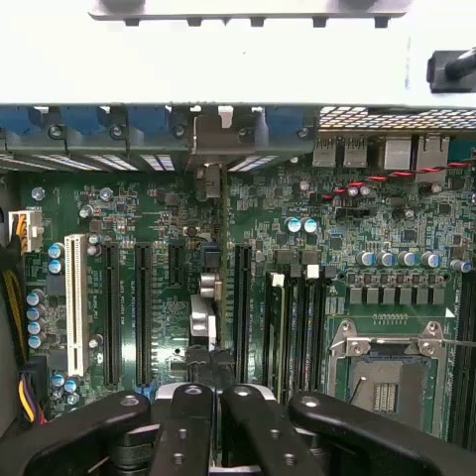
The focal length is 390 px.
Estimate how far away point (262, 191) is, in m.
0.24
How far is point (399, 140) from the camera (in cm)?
20.8
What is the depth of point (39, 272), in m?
0.24
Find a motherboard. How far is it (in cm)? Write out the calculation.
Position in the image: (319, 273)
Endpoints: (25, 273), (461, 296)
Size in the image = sqrt((461 - 25)^2 + (296 - 273)^2) = 437 px
True size: about 27.7 cm
Depth = focal length * true size / size in the image = 390 * 27.7 / 437 = 24.7 cm
